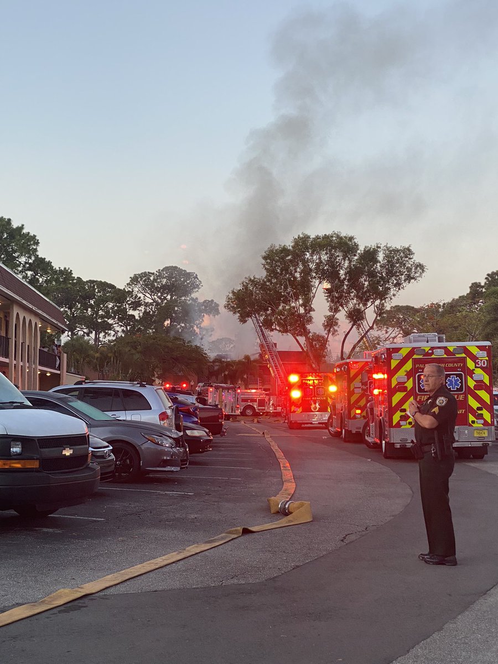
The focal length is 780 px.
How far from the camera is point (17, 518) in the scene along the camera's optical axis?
371 inches

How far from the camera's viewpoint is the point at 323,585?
6184 millimetres

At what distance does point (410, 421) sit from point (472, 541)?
10502mm

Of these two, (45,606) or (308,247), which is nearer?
(45,606)

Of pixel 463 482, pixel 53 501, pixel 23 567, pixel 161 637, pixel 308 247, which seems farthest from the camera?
pixel 308 247

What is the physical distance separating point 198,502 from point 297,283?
33.6m

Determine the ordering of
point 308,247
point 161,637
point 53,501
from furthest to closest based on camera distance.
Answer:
point 308,247 > point 53,501 > point 161,637

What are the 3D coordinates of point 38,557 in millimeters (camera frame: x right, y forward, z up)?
(-1952, 7191, -2090)

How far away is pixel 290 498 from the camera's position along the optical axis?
37.2 ft

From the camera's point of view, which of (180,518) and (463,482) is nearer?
(180,518)

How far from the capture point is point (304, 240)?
146 feet

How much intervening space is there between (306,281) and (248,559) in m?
37.6

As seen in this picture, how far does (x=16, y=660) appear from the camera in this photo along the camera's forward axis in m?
4.34

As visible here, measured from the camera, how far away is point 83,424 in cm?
908

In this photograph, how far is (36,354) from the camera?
39.7 meters

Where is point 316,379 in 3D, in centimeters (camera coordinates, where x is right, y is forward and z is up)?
(303, 3466, -214)

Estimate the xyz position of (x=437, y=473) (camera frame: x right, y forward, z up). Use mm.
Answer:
(1710, 7043, -1283)

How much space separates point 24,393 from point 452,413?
23.0 feet

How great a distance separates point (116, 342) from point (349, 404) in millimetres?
45124

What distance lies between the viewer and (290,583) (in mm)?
6230

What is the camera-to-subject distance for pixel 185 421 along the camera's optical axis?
18.9 metres

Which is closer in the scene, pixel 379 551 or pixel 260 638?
pixel 260 638

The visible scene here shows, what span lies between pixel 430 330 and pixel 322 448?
35023 millimetres
